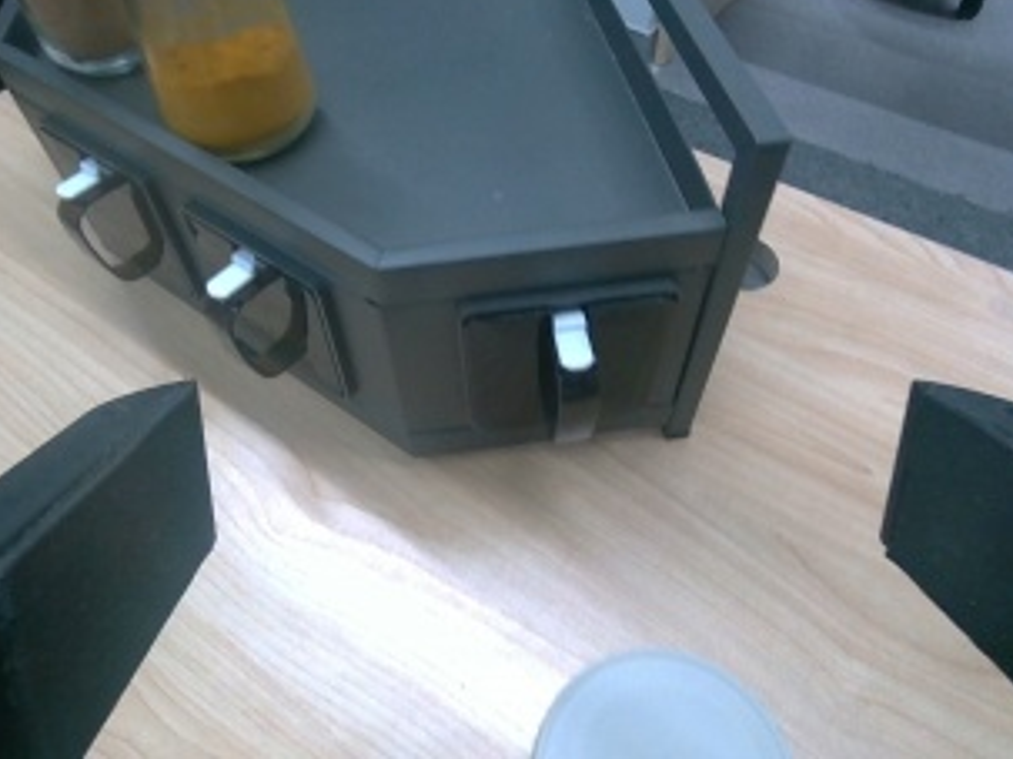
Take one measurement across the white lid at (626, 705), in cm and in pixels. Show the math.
Physical size ≈ 4.5 cm
Edges: (553, 705), (760, 705)
Apparent size = 760 - 553 = 207 px
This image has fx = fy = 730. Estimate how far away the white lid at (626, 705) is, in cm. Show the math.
Depth = focal length × physical size / apparent size = 730 × 4.5 / 207 = 15.9 cm
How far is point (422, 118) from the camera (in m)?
0.32
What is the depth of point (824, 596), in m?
0.30
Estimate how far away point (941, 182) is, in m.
1.45
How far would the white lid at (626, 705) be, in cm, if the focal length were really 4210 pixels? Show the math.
Depth = focal length × physical size / apparent size = 4210 × 4.5 / 207 = 91.5 cm
